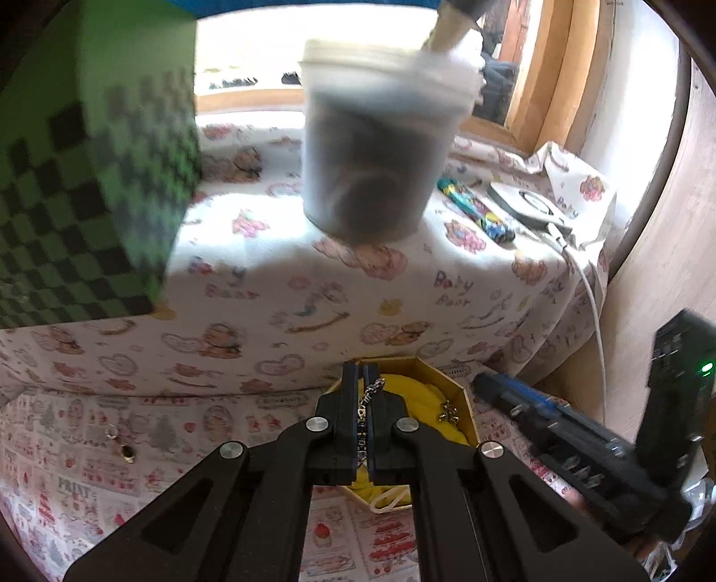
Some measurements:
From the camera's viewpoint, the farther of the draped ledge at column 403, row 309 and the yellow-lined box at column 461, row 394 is the yellow-lined box.
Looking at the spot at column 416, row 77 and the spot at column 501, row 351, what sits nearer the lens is the spot at column 416, row 77.
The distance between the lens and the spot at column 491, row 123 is 0.244m.
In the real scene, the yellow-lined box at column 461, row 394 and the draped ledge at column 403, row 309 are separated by 0.095m, point to point.
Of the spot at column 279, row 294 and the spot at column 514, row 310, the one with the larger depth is the spot at column 514, row 310.
